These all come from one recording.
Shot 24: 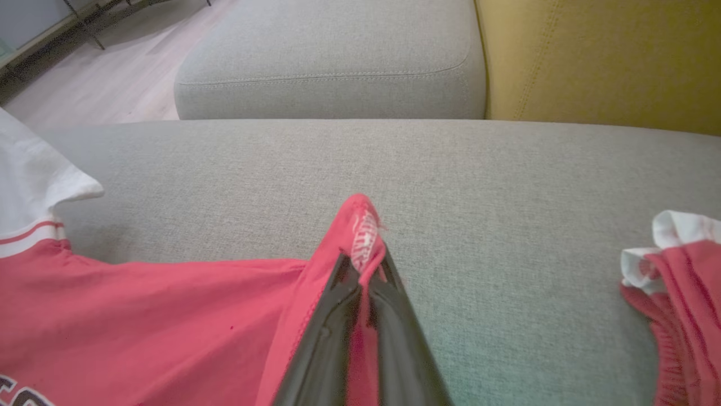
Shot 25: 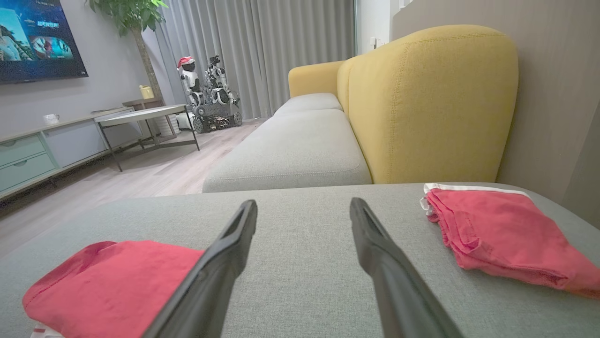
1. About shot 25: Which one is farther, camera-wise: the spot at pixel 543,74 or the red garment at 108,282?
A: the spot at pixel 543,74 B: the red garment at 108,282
A
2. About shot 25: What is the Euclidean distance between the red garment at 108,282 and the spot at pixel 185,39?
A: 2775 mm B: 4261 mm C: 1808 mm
B
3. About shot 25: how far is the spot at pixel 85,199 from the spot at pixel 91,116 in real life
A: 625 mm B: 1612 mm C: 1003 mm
C
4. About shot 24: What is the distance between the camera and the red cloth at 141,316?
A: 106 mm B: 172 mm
B
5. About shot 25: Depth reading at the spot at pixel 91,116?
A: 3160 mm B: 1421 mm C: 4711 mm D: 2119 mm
D
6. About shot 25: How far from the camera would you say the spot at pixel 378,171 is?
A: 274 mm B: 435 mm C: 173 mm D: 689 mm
D
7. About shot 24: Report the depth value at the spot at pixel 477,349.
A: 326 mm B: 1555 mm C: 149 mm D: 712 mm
C
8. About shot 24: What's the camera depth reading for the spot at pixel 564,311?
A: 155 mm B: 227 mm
A
